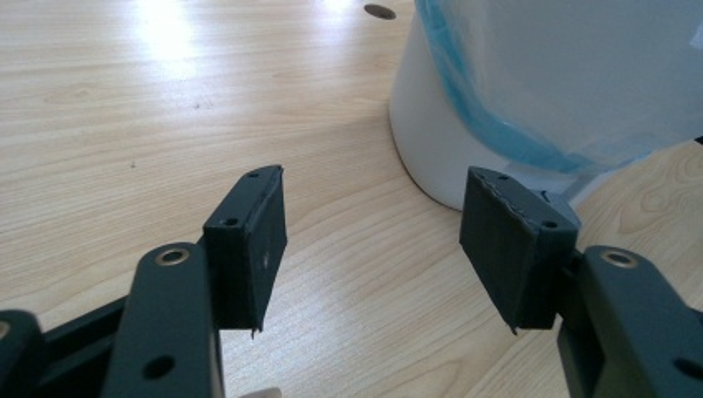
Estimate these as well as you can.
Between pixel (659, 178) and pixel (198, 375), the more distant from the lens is pixel (659, 178).
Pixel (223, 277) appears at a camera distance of 0.080 m.
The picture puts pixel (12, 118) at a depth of 0.243 m.
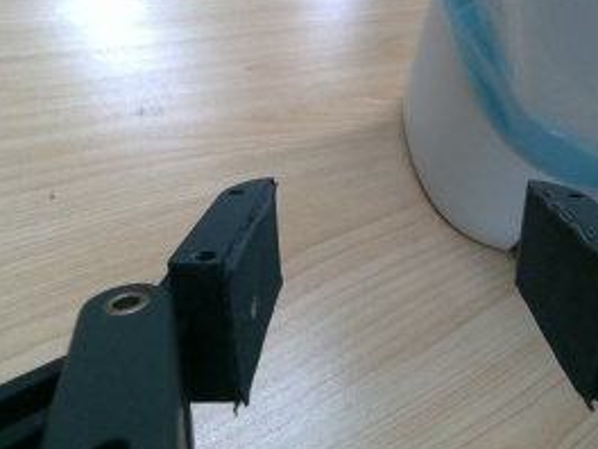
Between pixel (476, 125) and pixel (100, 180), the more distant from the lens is pixel (100, 180).
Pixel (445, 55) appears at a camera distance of 0.244 m.
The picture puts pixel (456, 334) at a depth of 0.231 m.
